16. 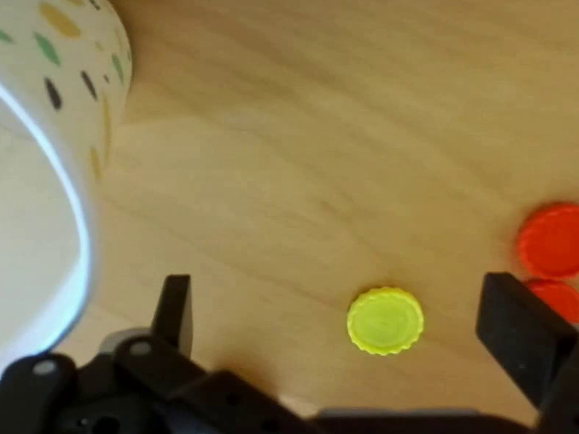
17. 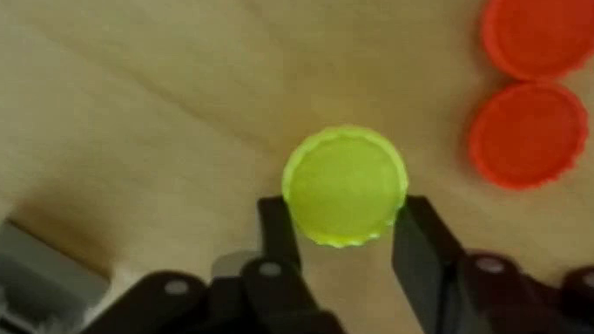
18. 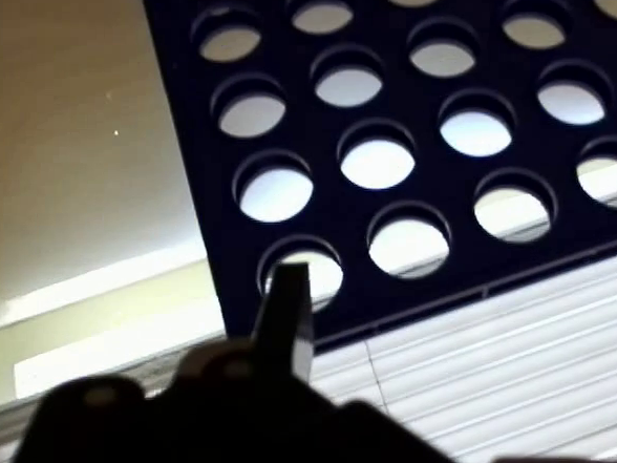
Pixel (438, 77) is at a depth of 25.6 cm.
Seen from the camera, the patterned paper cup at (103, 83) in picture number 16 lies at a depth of 13.5 cm.
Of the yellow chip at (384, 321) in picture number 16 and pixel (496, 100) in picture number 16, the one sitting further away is the yellow chip at (384, 321) in picture number 16.
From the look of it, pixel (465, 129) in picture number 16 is 20.3 cm from the camera.
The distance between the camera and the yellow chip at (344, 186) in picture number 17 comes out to 16.1 cm.
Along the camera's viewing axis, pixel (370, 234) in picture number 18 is 23.9 cm out.
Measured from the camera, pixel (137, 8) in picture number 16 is 18.3 cm away.
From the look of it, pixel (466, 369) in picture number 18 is 69.2 cm from the camera.
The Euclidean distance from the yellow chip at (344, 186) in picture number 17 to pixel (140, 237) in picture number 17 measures 6.8 cm.
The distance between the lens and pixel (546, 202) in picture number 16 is 21.5 cm.
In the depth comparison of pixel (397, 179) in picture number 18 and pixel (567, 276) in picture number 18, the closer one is pixel (397, 179) in picture number 18.
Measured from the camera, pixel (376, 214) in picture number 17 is 16.4 cm away.
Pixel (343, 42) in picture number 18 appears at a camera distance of 26.6 cm.
